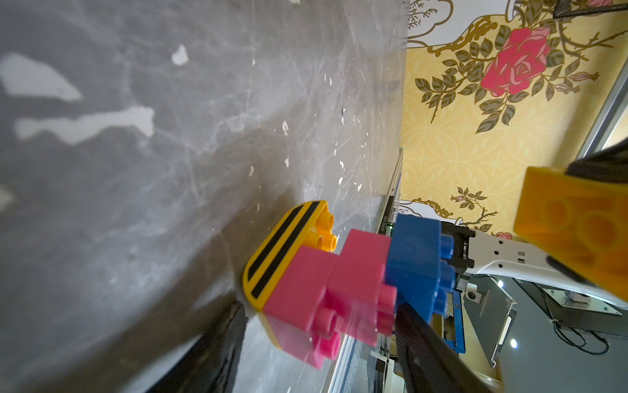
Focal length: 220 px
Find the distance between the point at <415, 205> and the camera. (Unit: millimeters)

742

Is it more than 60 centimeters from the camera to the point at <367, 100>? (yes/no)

no

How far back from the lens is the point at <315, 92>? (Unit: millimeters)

135

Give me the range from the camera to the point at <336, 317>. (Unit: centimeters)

8.7

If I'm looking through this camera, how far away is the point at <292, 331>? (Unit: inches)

3.0

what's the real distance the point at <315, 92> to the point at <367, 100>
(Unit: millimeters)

130

